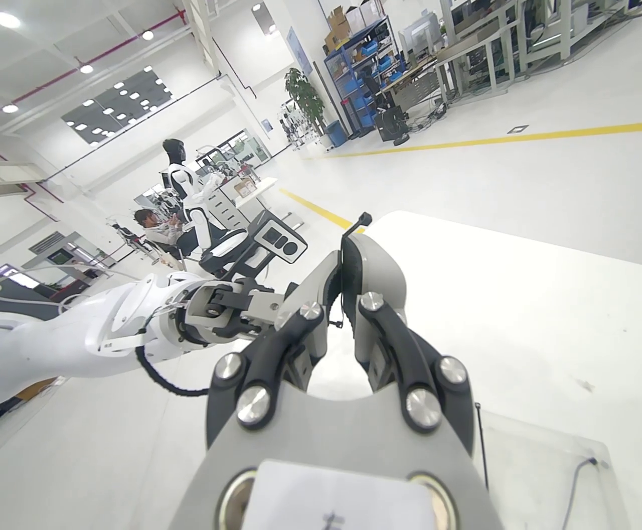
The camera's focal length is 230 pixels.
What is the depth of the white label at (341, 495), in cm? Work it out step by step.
Real size: about 3.5 cm
Edges: (251, 495), (430, 495)
Apparent size = 430 - 251 = 179 px
Depth = focal length * real size / apparent size = 230 * 3.5 / 179 = 4.5 cm
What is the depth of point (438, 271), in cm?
43.1
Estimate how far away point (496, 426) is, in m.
0.237
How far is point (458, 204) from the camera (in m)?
1.682
